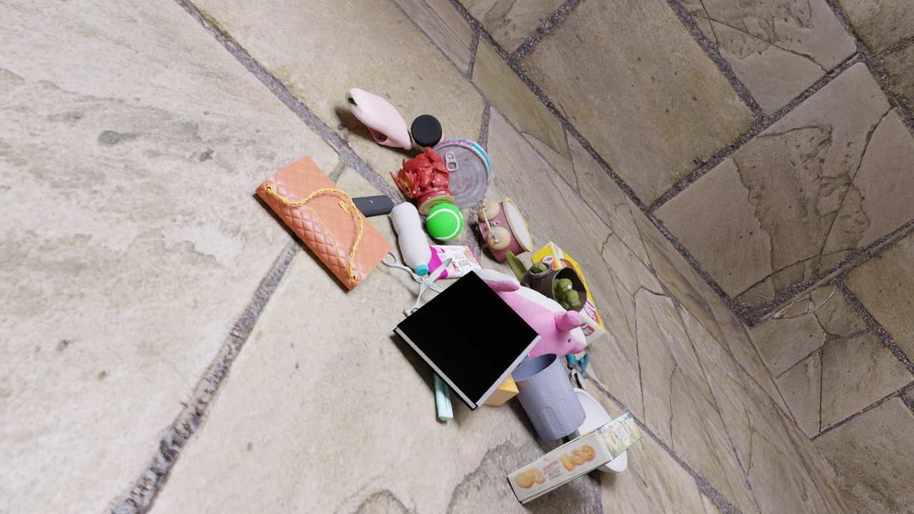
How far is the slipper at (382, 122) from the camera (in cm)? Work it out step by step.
Opposite edges: (355, 87), (408, 150)
True size across the line of sight ≈ 15.3 cm
Size in pixels = √((408 − 355)² + (150 − 87)²) = 82 px
Focal length ≈ 660 px
Depth = focal length × true size ÷ size in pixels = 660 × 15.3 ÷ 82 = 123.1 cm
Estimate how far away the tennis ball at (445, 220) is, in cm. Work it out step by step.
Opposite edges: (425, 222), (464, 222)
True size across the line of sight ≈ 6.8 cm
Size in pixels = 464 − 425 = 39 px
Depth = focal length × true size ÷ size in pixels = 660 × 6.8 ÷ 39 = 115.1 cm
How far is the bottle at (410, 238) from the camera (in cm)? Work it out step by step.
Opposite edges: (401, 203), (423, 275)
True size across the line of sight ≈ 11.9 cm
Size in pixels = √((423 − 401)² + (275 − 203)²) = 75 px
Depth = focal length × true size ÷ size in pixels = 660 × 11.9 ÷ 75 = 104.7 cm
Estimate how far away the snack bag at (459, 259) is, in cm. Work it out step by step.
Opposite edges: (428, 264), (481, 266)
True size across the line of sight ≈ 9.3 cm
Size in pixels = √((481 − 428)² + (266 − 264)²) = 53 px
Depth = focal length × true size ÷ size in pixels = 660 × 9.3 ÷ 53 = 115.8 cm
